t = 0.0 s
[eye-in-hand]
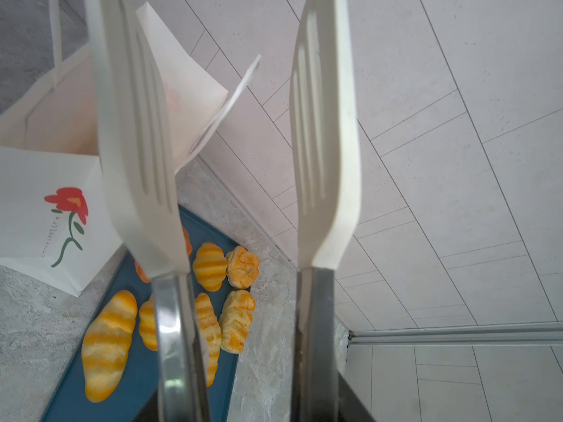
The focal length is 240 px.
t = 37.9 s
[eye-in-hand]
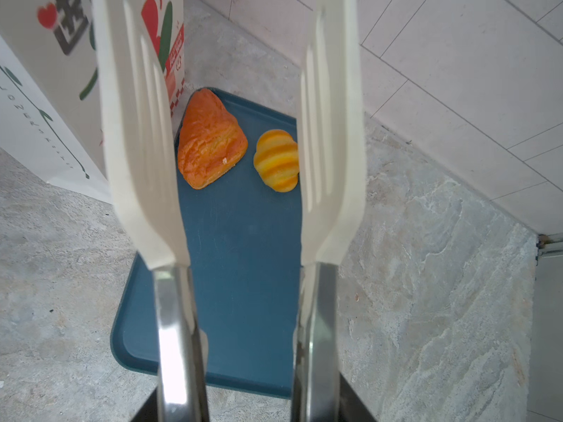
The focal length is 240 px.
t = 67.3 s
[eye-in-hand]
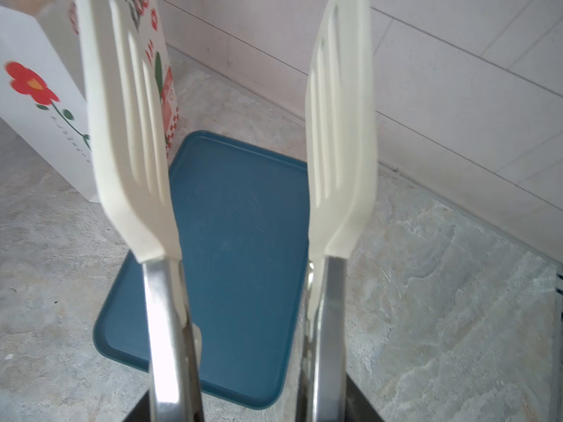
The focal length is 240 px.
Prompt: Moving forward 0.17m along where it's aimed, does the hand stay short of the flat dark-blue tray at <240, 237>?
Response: yep

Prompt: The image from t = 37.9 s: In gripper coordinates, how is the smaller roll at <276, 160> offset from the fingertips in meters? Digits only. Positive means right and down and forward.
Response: (0.04, -0.02, 0.27)

